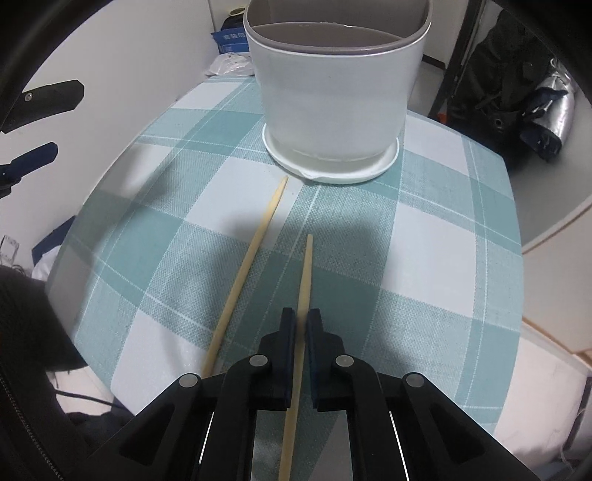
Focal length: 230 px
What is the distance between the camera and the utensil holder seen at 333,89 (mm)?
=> 90 mm.
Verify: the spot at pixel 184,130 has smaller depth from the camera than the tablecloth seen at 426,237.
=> No.
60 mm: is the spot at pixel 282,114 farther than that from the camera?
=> Yes.
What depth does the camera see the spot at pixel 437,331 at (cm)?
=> 12.1 cm.
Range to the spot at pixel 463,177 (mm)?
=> 172 mm.
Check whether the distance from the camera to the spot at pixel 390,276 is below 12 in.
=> Yes.
